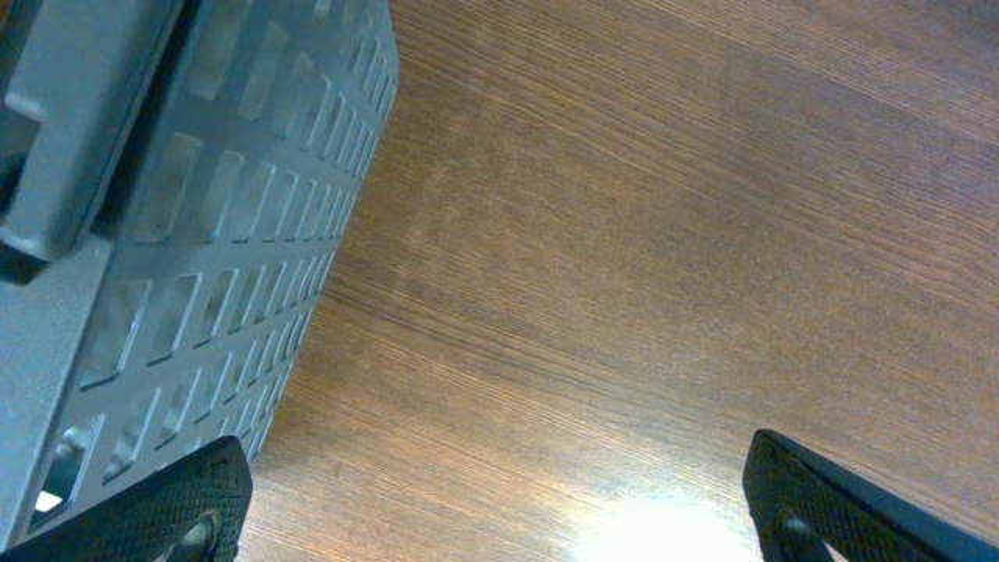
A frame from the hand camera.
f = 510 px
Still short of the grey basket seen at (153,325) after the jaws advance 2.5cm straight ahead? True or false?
true
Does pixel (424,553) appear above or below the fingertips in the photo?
below
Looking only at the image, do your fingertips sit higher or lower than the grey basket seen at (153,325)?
lower
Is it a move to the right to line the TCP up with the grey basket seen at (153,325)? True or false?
false
